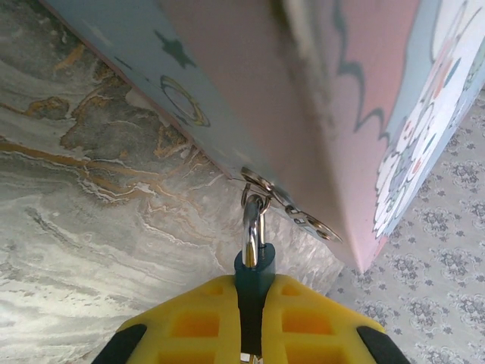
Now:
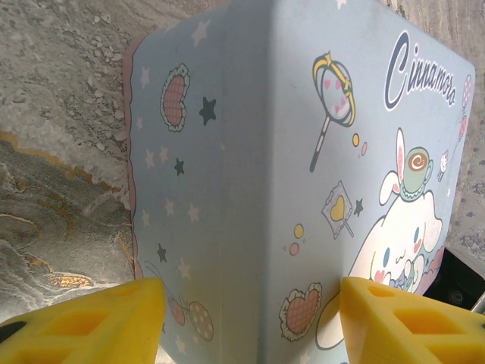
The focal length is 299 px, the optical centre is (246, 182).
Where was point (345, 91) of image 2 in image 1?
out of view
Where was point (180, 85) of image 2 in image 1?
moved
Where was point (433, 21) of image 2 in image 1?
out of view
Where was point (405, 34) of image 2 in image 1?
out of view
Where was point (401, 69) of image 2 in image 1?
out of view
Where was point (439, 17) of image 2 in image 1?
out of view
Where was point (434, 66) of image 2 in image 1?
out of view
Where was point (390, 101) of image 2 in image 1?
out of view
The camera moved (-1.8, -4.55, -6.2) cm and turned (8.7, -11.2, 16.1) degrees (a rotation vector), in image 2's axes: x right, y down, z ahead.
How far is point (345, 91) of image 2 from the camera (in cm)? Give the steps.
Match in image 1: out of view, so can't triangulate
Depth by eye: about 7.1 cm
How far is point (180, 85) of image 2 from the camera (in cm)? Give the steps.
Match in image 1: it moved, so can't triangulate
Depth by eye: about 7.6 cm
